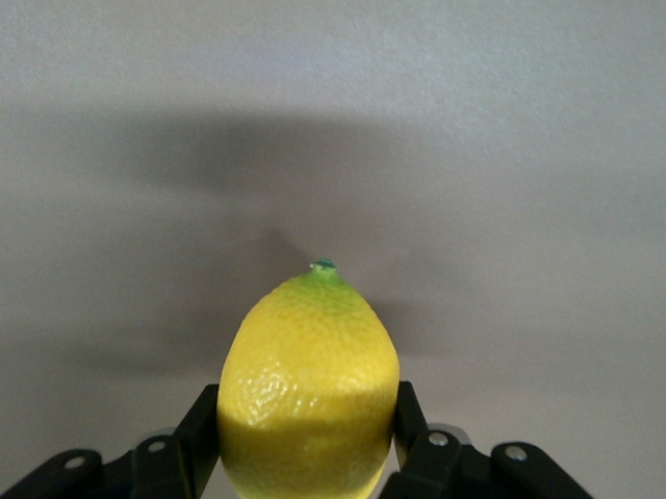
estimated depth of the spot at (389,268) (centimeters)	19
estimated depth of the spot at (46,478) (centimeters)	10
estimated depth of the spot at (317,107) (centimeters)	17
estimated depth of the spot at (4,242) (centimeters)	20
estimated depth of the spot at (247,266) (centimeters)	20
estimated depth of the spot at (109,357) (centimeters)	22
